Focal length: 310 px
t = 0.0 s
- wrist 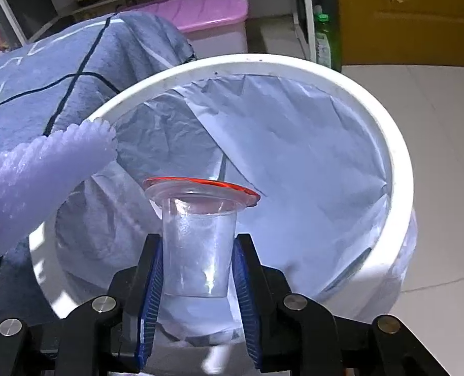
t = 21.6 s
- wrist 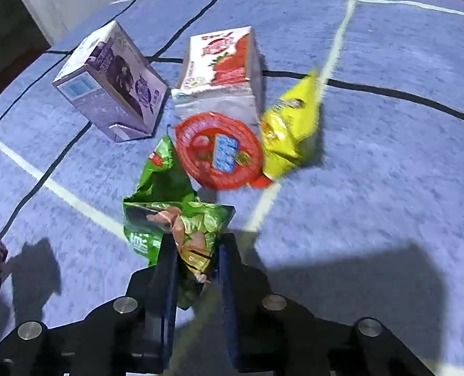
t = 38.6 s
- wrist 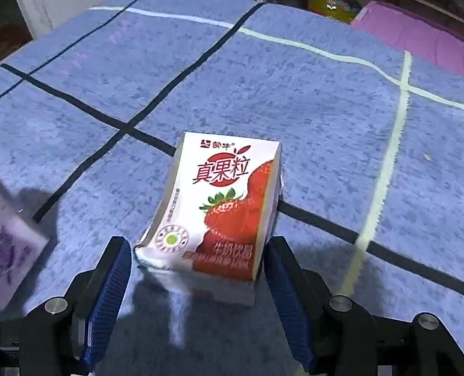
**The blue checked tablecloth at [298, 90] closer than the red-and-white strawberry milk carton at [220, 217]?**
no

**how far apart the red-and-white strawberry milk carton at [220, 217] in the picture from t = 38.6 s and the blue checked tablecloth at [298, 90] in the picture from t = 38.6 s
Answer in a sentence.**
The distance from the red-and-white strawberry milk carton at [220, 217] in the picture from t = 38.6 s to the blue checked tablecloth at [298, 90] in the picture from t = 38.6 s is 13.8cm.

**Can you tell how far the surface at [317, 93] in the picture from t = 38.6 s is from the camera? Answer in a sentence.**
The surface at [317, 93] in the picture from t = 38.6 s appears at a camera distance of 21.8cm.

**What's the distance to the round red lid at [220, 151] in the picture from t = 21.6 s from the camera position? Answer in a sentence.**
The round red lid at [220, 151] in the picture from t = 21.6 s has a depth from the camera of 15.8cm.

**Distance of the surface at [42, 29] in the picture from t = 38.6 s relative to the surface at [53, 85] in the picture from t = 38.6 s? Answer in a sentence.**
The surface at [53, 85] in the picture from t = 38.6 s and the surface at [42, 29] in the picture from t = 38.6 s sit about 107.2cm from each other.

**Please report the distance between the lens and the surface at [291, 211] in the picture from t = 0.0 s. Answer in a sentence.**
Seen from the camera, the surface at [291, 211] in the picture from t = 0.0 s lies at a depth of 28.9cm.

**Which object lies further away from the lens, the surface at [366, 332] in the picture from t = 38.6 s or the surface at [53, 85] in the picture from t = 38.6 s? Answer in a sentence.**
Depth comparison of the surface at [366, 332] in the picture from t = 38.6 s and the surface at [53, 85] in the picture from t = 38.6 s: the farther is the surface at [53, 85] in the picture from t = 38.6 s.

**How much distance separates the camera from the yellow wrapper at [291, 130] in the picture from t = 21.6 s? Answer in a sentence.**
The camera is separated from the yellow wrapper at [291, 130] in the picture from t = 21.6 s by 14.5cm.

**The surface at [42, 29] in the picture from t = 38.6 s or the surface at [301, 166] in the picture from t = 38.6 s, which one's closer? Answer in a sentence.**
Measured from the camera, the closer of the surface at [301, 166] in the picture from t = 38.6 s and the surface at [42, 29] in the picture from t = 38.6 s is the surface at [301, 166] in the picture from t = 38.6 s.

